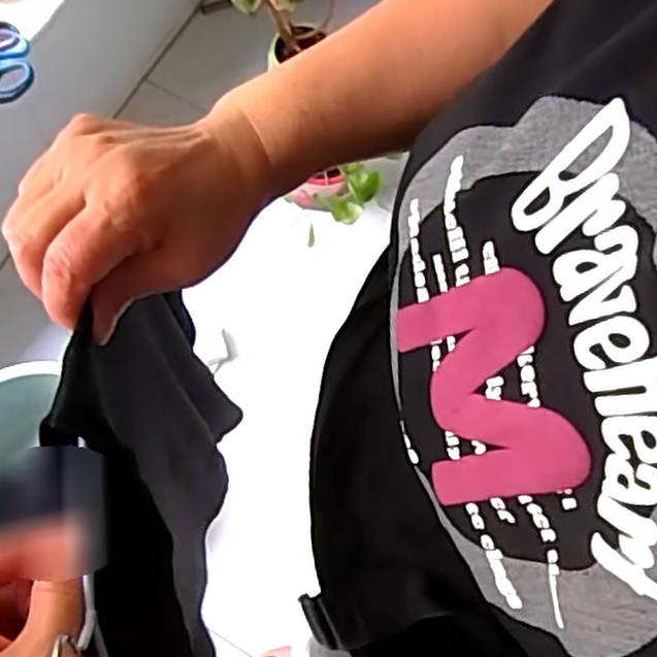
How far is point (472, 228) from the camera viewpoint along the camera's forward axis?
26.1 centimetres

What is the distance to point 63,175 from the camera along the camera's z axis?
0.312 meters

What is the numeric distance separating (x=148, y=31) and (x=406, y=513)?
4.210 feet

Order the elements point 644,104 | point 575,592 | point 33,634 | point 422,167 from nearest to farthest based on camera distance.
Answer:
point 644,104
point 575,592
point 33,634
point 422,167

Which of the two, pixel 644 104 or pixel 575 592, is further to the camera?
pixel 575 592

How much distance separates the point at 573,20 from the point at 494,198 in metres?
0.060

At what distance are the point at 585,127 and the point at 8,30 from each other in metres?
1.145

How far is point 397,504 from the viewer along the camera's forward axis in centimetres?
34.2

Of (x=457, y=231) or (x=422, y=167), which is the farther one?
(x=422, y=167)

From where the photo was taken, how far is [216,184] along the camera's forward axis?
0.326m

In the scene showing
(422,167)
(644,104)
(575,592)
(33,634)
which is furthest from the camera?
(422,167)

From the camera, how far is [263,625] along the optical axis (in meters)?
1.172

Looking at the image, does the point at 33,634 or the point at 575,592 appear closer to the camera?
the point at 575,592

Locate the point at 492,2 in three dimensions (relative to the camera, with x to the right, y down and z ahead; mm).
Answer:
(69, -138, 350)

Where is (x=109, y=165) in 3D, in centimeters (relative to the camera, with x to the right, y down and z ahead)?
(-8.5, -6.3, 30.1)

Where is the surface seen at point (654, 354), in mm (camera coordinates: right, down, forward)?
(81, 7, 203)

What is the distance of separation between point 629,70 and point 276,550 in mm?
1085

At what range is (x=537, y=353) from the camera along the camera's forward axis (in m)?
0.247

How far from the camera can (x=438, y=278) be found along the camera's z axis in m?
0.279

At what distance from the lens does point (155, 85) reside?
59.40 inches

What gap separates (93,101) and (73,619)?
121.4 centimetres

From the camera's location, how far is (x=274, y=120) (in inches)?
13.48

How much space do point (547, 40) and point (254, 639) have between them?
1079 mm
